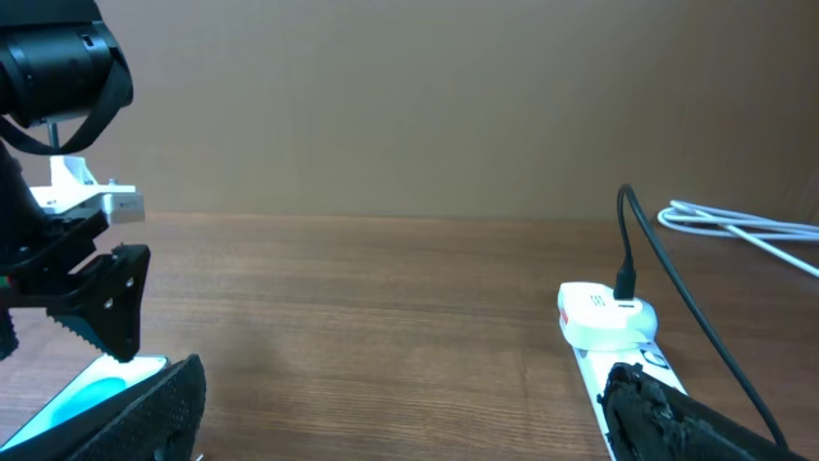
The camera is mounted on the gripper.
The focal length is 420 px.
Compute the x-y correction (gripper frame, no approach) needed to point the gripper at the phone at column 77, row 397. 25.6 cm left; 18.1 cm down
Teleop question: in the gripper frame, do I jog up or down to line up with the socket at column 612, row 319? down
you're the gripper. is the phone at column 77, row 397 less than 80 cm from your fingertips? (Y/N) Y
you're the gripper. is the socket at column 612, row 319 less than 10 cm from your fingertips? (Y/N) N
